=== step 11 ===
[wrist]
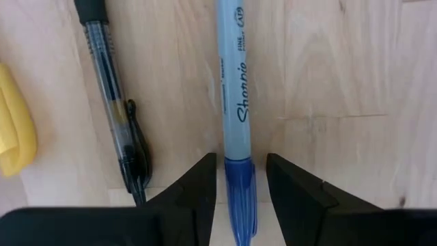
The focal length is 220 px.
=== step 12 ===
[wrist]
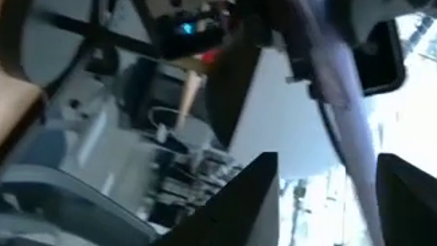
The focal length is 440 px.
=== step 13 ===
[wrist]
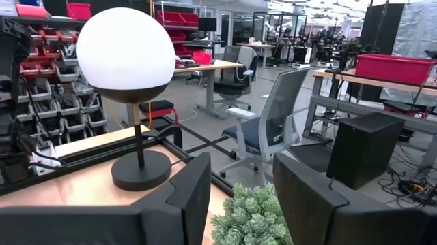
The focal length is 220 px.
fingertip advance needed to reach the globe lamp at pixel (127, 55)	33cm.
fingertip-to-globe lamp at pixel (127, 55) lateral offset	Left 18cm.
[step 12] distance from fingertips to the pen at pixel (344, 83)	3cm.
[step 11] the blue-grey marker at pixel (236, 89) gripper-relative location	Left 0cm, up 4cm and back 1cm.
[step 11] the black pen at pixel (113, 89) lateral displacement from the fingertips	Left 5cm.
